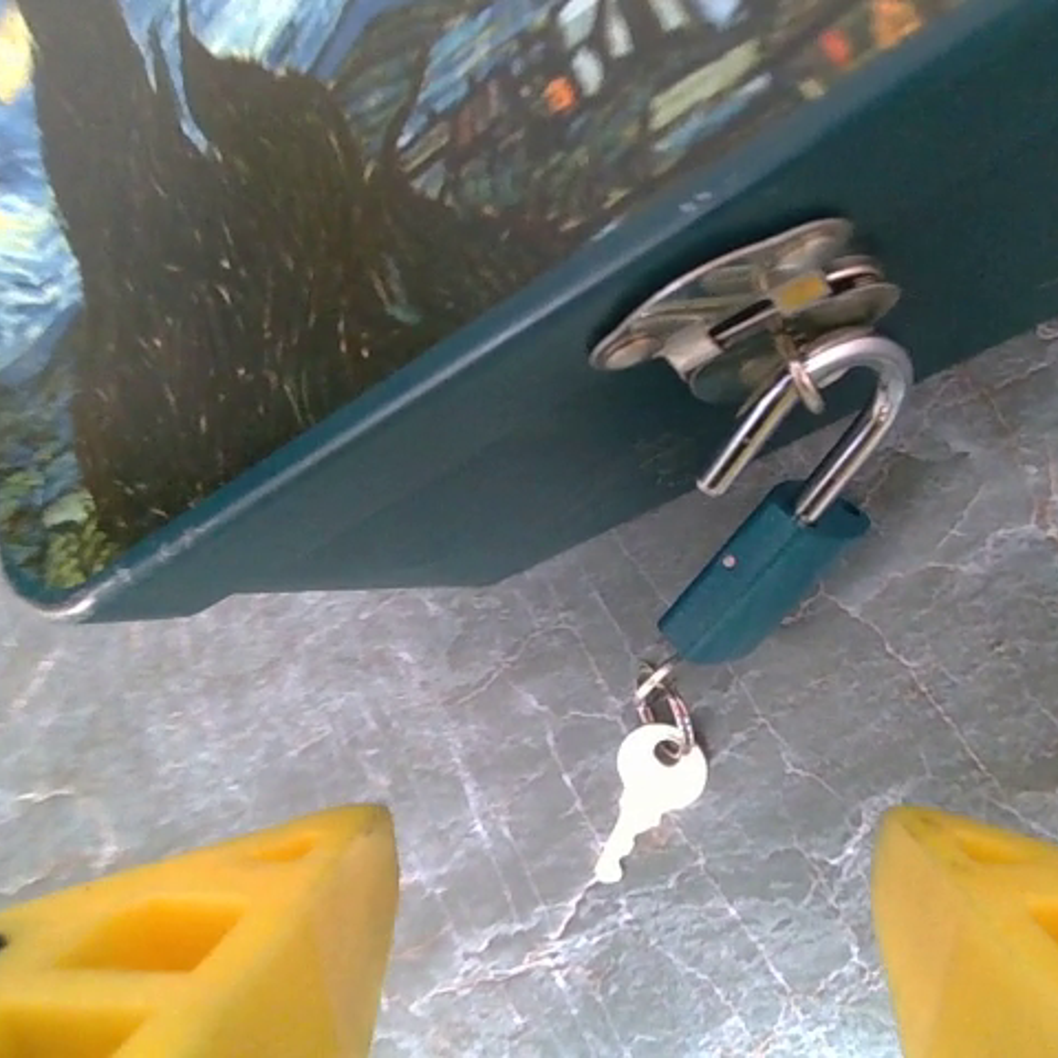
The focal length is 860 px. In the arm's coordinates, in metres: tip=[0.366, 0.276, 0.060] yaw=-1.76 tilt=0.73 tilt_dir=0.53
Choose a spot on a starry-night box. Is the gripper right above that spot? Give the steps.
Starry-night box: at (360, 221)
Spot straight below the gripper: (779, 771)
Error right in the image: about -0.007 m
Error up in the image: about 0.060 m
Image right, in the arm's axes = (cos(yaw), sin(yaw)) = (cos(-1.76), sin(-1.76)) = (-0.188, -0.982)
Image up, in the arm's axes = (-sin(yaw), cos(yaw)) = (0.982, -0.188)
Move = error right * image right + error up * image up = -0.007 * (-0.188, -0.982) + 0.060 * (0.982, -0.188) = (0.060, -0.004) m
Target = tip + move = (0.366, 0.276) + (0.060, -0.004) = (0.426, 0.272) m
Length of the move = sqrt(0.060^2 + (-0.004)^2) = 0.060 m
Lined up (within 0.02 m)? 0.060 >= 0.02, so no
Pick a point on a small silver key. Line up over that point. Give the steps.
Small silver key: at (653, 794)
Spot straight below the gripper: (779, 771)
Error right in the image: about -0.020 m
Error up in the image: about -0.005 m
Image right, in the arm's axes = (cos(yaw), sin(yaw)) = (cos(-1.76), sin(-1.76)) = (-0.188, -0.982)
Image up, in the arm's axes = (-sin(yaw), cos(yaw)) = (0.982, -0.188)
Move = error right * image right + error up * image up = -0.020 * (-0.188, -0.982) + (-0.005) * (0.982, -0.188) = (-0.001, 0.021) m
Target = tip + move = (0.366, 0.276) + (-0.001, 0.021) = (0.365, 0.297) m
Length of the move = sqrt((-0.001)^2 + 0.021^2) = 0.021 m
Lined up already (within 0.02 m)? 0.021 >= 0.02, so no
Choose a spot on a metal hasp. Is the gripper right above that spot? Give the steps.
Metal hasp: at (752, 298)
Spot straight below the gripper: (779, 771)
Error right in the image: about 0.022 m (measured in the arm's xy plane; from this camera angle, the point appears left of the landing spot)
Error up in the image: about 0.052 m
Image right, in the arm's axes = (cos(yaw), sin(yaw)) = (cos(-1.76), sin(-1.76)) = (-0.188, -0.982)
Image up, in the arm's axes = (-sin(yaw), cos(yaw)) = (0.982, -0.188)
Move = error right * image right + error up * image up = 0.022 * (-0.188, -0.982) + 0.052 * (0.982, -0.188) = (0.047, -0.031) m
Target = tip + move = (0.366, 0.276) + (0.047, -0.031) = (0.413, 0.245) m
Length of the move = sqrt(0.047^2 + (-0.031)^2) = 0.056 m
Lined up (within 0.02 m)? 0.056 >= 0.02, so no
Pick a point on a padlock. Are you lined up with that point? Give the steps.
Padlock: at (768, 578)
Spot straight below the gripper: (779, 771)
Error right in the image: about 0.008 m
Error up in the image: about 0.029 m
Image right, in the arm's axes = (cos(yaw), sin(yaw)) = (cos(-1.76), sin(-1.76)) = (-0.188, -0.982)
Image up, in the arm's axes = (-sin(yaw), cos(yaw)) = (0.982, -0.188)
Move = error right * image right + error up * image up = 0.008 * (-0.188, -0.982) + 0.029 * (0.982, -0.188) = (0.027, -0.013) m
Target = tip + move = (0.366, 0.276) + (0.027, -0.013) = (0.393, 0.263) m
Length of the move = sqrt(0.027^2 + (-0.013)^2) = 0.030 m
Lined up (within 0.02 m)? 0.030 >= 0.02, so no
